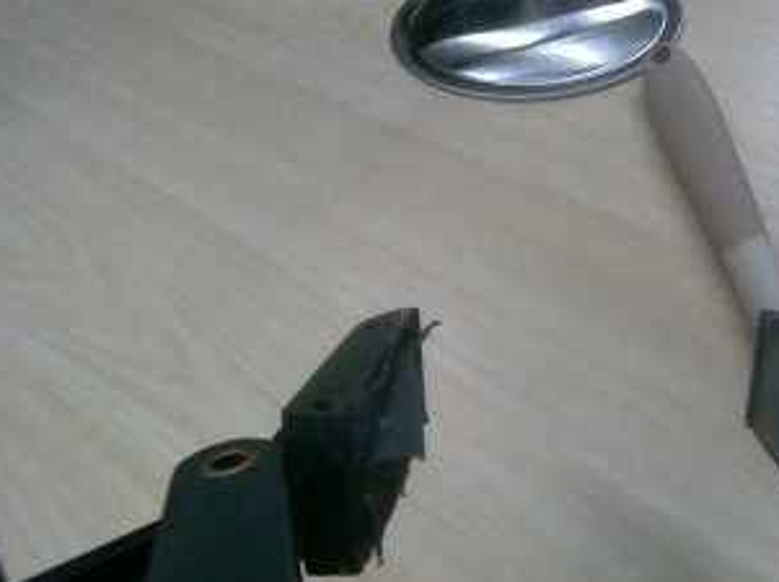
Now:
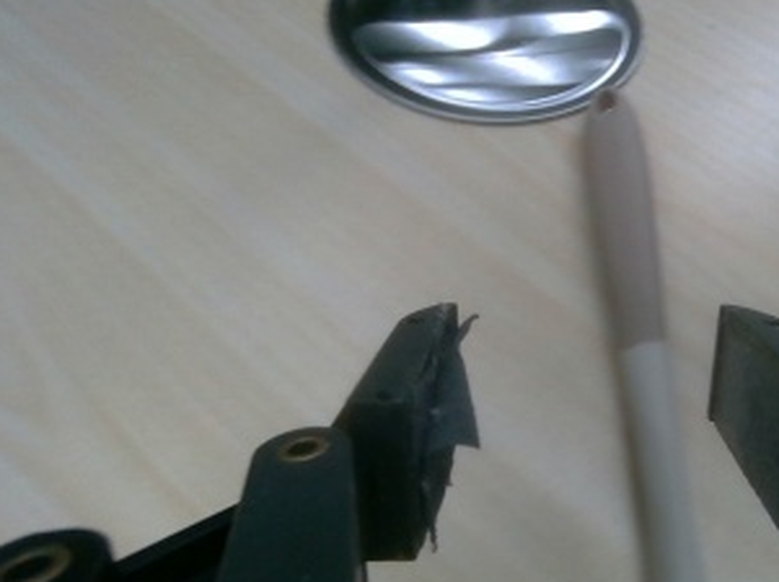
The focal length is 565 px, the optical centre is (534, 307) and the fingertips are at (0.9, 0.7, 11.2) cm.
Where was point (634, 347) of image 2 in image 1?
[736, 247]
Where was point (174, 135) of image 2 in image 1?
[276, 151]
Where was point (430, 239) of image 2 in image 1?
[518, 196]
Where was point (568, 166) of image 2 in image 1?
[634, 120]
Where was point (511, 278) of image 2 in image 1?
[601, 216]
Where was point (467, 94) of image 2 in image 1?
[527, 77]
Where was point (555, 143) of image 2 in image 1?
[618, 104]
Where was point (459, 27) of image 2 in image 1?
[512, 32]
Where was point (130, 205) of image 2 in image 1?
[246, 209]
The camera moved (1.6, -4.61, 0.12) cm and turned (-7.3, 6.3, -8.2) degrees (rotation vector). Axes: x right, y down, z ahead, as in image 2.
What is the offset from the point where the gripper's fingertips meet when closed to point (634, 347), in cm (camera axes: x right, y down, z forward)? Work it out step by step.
Same point in image 1: (736, 247)
Lens distortion: small
Without the rotation = (736, 247) rotated by (7.3, -6.3, 8.2) degrees = (683, 201)
Disparity in y = 201 - 347 = -146 px
Pixels from centre = 201 - 307 = -106 px
Depth = (focal length × move down - pixels from centre × move ahead) / disparity = (565 × (-4.61) - (-106) × 0.12) / (-146) = (-2604.65 - (-12.72)) / (-146) = -2591.93 / (-146) = 17.8 cm
Right of the camera = (x - centre x) × depth / focal length = (634 - 534) × 17.8 / 565 = 3.2 cm
Down from the camera = (y - centre y) × depth / focal length = (347 - 307) × 17.8 / 565 = 1.3 cm
Offset = (right, down, depth) - fingertips = (3.2, 1.3, 17.8) - (0.9, 0.7, 11.2) = (2.3, 0.6, 6.6) cm
Would the fingertips close on that exact spot? no
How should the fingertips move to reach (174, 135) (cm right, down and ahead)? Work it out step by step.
Same point in image 1: (276, 151)
Lens distortion: small
Without the rotation = (276, 151) rotated by (7.3, -6.3, 8.2) degrees = (215, 14)
Disparity in y = 14 - 135 = -121 px
Pixels from centre = 14 - 307 = -293 px
Depth = (focal length × move down - pixels from centre × move ahead) / disparity = (565 × (-4.61) - (-293) × 0.12) / (-121) = (-2604.65 - (-35.16)) / (-121) = -2569.49 / (-121) = 21.2 cm
Right of the camera ≈ -13.7 cm
Down from the camera ≈ -6.5 cm
Offset = (right, down, depth) - fingertips = (-13.7, -6.5, 21.2) - (0.9, 0.7, 11.2) = (-14.6, -7.2, 10.0) cm
Would the fingertips close on that exact spot? no
